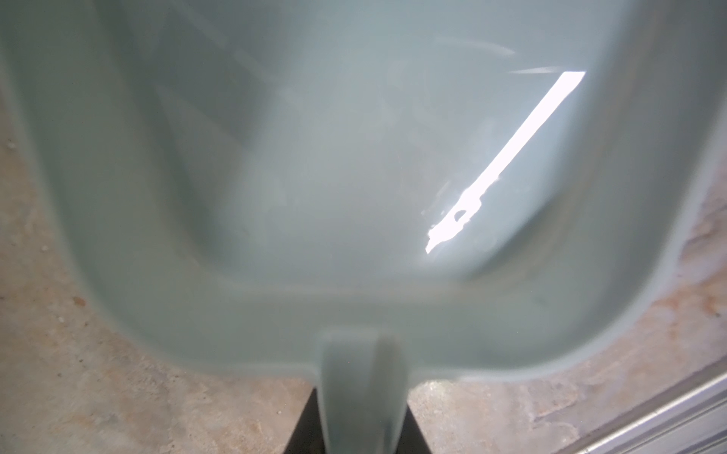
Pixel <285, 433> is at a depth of 11.5 cm.
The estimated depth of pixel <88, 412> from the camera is 10.7 cm.
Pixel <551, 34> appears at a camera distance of 5.8 cm.
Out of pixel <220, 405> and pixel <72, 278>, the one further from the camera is pixel <220, 405>.
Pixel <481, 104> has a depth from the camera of 6.4 cm.
